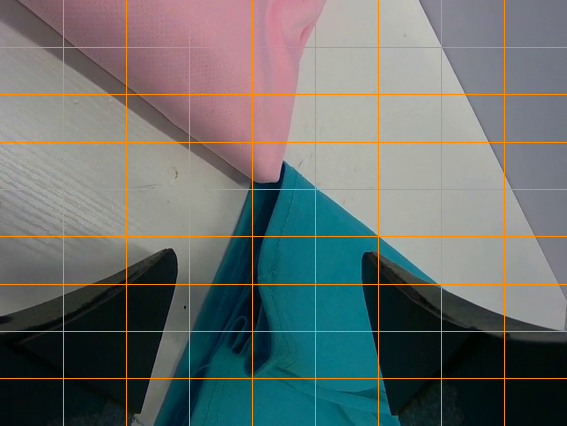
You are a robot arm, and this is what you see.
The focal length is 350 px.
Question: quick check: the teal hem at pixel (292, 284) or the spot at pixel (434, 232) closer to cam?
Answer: the teal hem at pixel (292, 284)

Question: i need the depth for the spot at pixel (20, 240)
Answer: 13.6 cm

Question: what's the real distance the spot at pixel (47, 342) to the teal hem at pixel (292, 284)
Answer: 16.1 cm

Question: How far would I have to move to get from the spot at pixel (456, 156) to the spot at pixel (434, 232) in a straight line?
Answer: 10.7 cm

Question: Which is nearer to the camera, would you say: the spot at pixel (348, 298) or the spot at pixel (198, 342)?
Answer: the spot at pixel (198, 342)

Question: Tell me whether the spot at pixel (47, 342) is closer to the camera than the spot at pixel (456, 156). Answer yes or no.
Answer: yes

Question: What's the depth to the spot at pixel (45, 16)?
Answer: 12.9 cm

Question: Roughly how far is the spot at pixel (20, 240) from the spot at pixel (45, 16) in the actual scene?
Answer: 8.6 cm

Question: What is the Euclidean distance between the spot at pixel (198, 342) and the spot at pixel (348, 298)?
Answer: 11.6 cm

